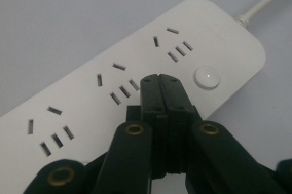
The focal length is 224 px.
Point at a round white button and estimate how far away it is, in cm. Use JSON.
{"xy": [207, 78], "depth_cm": 12.7}
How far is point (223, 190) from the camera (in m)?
0.050
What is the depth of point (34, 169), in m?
0.103
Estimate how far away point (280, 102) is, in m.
0.157
